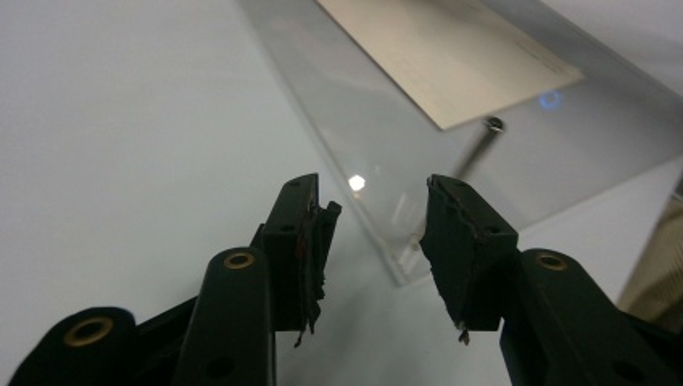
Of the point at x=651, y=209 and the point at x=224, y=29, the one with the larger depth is the point at x=224, y=29.
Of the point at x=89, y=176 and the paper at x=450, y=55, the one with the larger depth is the paper at x=450, y=55.
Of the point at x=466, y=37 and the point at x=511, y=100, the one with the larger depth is the point at x=466, y=37.
